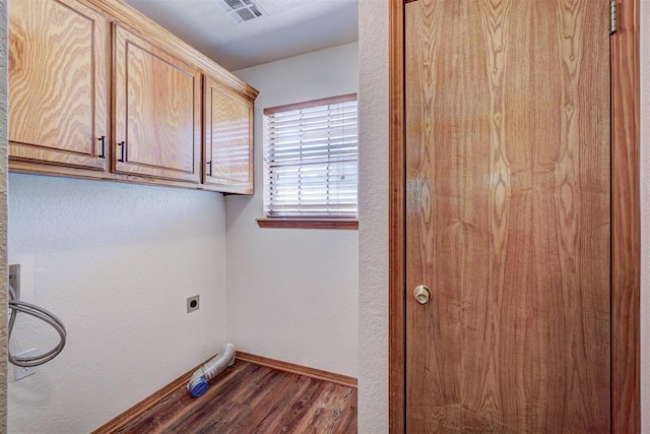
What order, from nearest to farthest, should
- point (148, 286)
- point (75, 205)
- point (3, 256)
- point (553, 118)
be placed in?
point (3, 256), point (553, 118), point (75, 205), point (148, 286)

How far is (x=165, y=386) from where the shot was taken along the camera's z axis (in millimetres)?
2059

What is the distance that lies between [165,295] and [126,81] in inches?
50.7

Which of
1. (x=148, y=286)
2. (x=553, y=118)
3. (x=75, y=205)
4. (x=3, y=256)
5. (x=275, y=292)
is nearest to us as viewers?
(x=3, y=256)

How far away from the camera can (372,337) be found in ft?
3.81

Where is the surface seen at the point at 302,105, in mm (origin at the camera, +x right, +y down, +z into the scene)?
(-167, -819, 2328)

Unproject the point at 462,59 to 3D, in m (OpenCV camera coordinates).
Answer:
(0.45, -0.52, 1.04)

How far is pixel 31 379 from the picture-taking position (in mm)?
1447

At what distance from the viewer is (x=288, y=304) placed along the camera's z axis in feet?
7.84

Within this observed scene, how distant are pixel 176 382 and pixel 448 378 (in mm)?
1859

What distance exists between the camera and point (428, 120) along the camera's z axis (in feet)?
3.55

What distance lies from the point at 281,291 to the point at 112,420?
1.21 m

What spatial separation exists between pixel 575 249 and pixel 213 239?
7.32ft

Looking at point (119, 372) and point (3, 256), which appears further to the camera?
point (119, 372)

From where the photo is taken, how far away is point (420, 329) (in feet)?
3.62

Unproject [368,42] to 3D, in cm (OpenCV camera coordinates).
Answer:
(16, -63, 115)

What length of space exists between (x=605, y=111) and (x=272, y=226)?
6.46ft

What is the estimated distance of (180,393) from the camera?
6.82ft

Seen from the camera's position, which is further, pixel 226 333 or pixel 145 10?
pixel 226 333

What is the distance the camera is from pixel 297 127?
2.38 meters

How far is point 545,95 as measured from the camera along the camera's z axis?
965 mm

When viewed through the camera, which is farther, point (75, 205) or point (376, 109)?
point (75, 205)

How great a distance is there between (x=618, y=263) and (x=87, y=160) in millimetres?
1905
